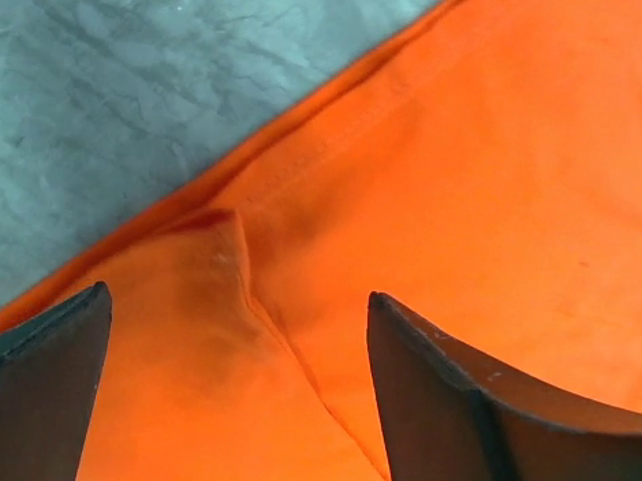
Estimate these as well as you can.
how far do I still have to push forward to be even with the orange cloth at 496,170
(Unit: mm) About 78 mm.
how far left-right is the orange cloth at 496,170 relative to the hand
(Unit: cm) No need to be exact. 10 cm to the right, approximately.
